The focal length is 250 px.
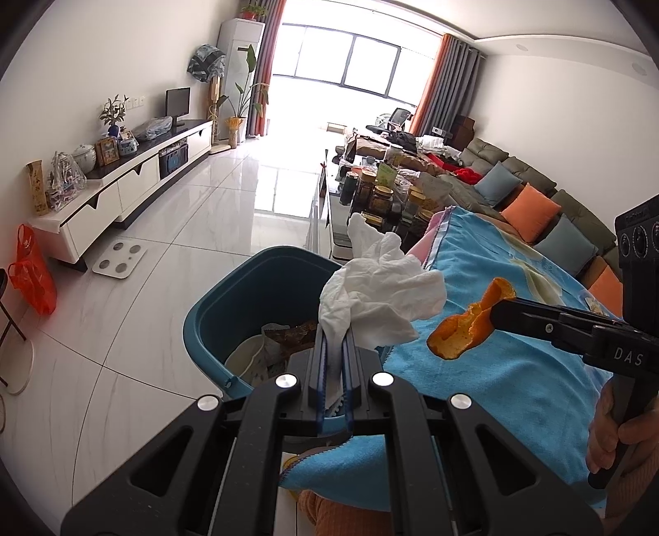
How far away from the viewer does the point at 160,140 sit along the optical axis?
142.7 centimetres

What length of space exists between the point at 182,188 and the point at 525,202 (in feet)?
9.05

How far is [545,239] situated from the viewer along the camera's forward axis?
4.255 feet

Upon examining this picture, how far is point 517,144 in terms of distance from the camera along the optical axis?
6.654 ft

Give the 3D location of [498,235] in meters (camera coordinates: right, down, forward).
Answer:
(0.323, -0.059, 0.415)

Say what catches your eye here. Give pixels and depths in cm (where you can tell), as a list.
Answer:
- floor scale (120, 262): 101.2 cm
- orange bag (31, 272)
- teal trash bin (231, 305): 29.0 cm
- peel (466, 330): 12.8 cm
- white TV cabinet (124, 186): 110.1 cm
- blue cloth (515, 363): 18.3 cm

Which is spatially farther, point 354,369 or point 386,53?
point 386,53

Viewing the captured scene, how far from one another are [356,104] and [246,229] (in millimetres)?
4003

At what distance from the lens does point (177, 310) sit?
0.94 meters

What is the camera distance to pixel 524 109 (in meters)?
1.84

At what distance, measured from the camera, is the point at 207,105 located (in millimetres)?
2306

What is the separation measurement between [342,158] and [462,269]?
1.48 metres

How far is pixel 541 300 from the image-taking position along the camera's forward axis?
28.7 centimetres

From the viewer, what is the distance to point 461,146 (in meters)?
2.92

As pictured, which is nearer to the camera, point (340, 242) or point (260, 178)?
point (340, 242)

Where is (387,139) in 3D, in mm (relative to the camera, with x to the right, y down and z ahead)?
(663, -1529, 2764)

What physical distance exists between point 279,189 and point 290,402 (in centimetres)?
215.8

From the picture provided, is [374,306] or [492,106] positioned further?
[492,106]
